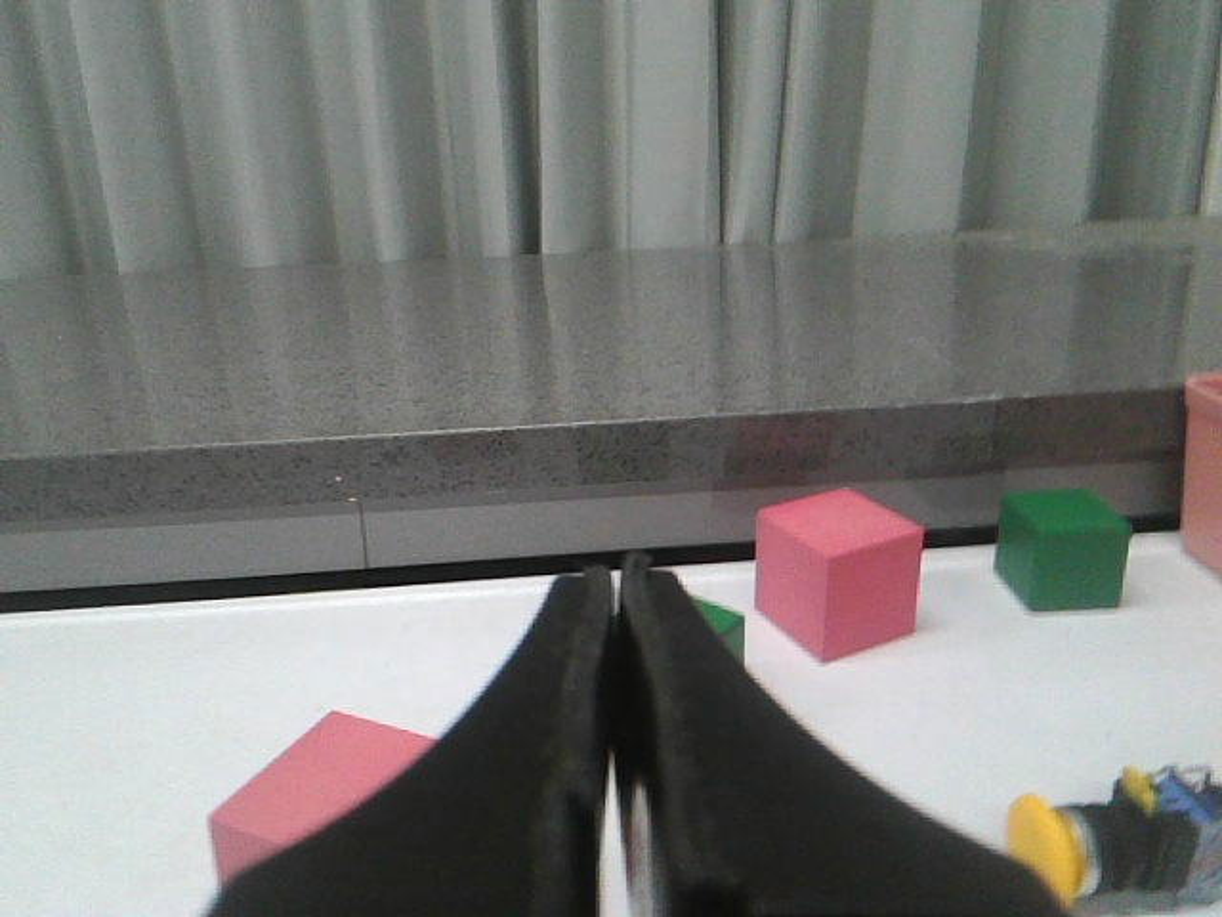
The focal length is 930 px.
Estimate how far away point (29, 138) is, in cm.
107.9
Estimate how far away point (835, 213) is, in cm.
116.7
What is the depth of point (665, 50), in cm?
105.9
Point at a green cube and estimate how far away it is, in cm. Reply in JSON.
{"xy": [1062, 543], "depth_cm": 49.1}
